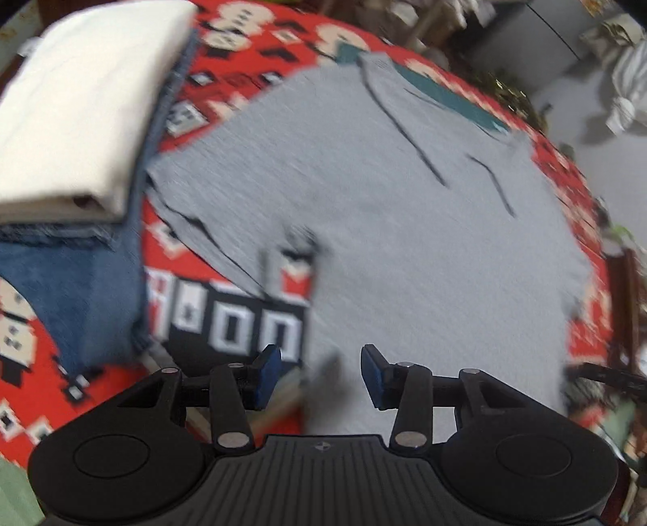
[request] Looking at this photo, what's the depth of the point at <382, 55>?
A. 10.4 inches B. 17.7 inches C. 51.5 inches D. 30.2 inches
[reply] A
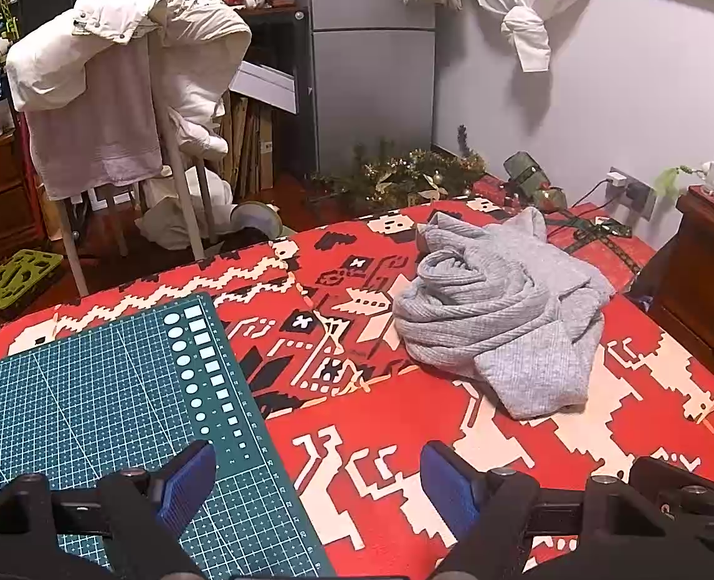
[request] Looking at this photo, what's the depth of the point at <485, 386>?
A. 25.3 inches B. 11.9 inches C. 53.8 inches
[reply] B
